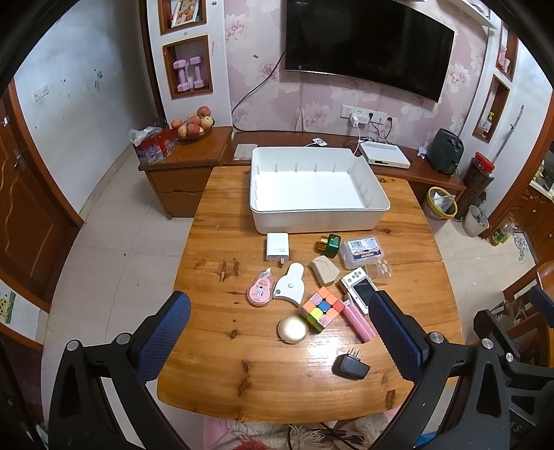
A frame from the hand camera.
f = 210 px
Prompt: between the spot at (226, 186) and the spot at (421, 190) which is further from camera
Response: spot at (421, 190)

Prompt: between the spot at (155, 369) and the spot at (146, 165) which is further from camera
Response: spot at (146, 165)

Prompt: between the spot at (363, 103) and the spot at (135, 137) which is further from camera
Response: spot at (363, 103)

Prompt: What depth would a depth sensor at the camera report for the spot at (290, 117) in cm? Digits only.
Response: 126.0

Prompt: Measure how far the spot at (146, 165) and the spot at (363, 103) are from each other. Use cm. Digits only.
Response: 136.4

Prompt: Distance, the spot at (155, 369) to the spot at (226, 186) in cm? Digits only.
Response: 54.7

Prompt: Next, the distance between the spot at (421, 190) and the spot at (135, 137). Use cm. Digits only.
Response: 173.3

